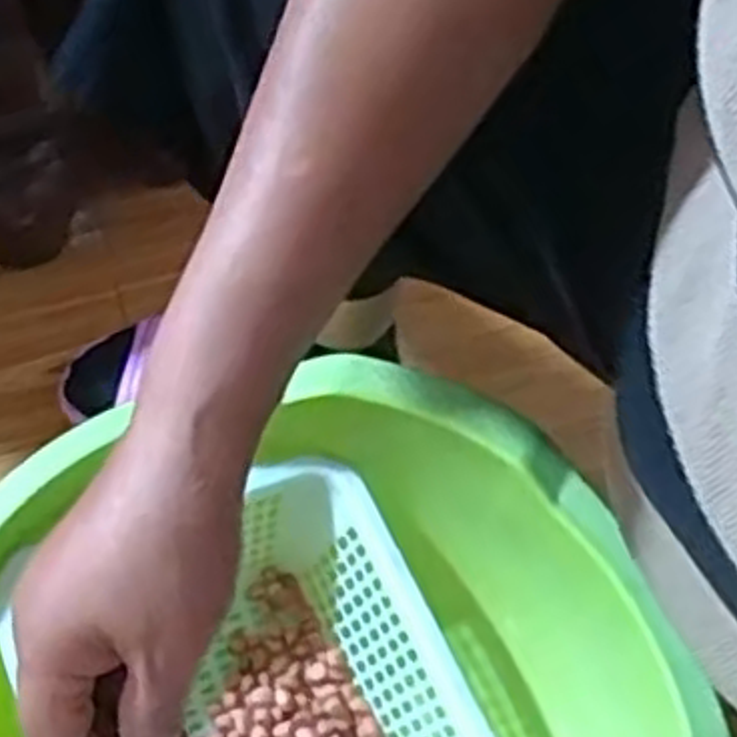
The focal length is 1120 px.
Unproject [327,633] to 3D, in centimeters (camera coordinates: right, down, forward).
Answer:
(-2.7, 15.6, 68.5)

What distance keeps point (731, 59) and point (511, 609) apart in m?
0.443

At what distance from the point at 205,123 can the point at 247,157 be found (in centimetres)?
17.3

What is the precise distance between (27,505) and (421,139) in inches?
12.77

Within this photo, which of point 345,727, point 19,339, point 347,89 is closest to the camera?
point 347,89

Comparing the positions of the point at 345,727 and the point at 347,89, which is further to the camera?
the point at 345,727

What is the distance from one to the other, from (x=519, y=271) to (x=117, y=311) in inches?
17.20

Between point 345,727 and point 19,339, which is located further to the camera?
point 19,339

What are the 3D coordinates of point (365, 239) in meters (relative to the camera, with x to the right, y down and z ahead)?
(-0.002, -0.043, 0.373)

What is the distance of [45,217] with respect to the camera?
0.843 metres

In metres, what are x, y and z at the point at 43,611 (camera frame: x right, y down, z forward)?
(-0.106, 0.080, 0.360)

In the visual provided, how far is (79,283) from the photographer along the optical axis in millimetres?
879

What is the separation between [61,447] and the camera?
594 millimetres

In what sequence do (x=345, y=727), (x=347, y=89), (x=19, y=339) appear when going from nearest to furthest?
(x=347, y=89) < (x=345, y=727) < (x=19, y=339)

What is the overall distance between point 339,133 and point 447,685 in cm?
37.1

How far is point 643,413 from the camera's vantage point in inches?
15.15

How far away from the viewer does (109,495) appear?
359 mm

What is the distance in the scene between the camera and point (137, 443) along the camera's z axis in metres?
0.357

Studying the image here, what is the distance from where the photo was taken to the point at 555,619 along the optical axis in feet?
2.100

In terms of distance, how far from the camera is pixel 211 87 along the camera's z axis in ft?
1.667

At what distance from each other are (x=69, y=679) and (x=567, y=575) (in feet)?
1.083

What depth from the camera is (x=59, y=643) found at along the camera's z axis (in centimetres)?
35.4
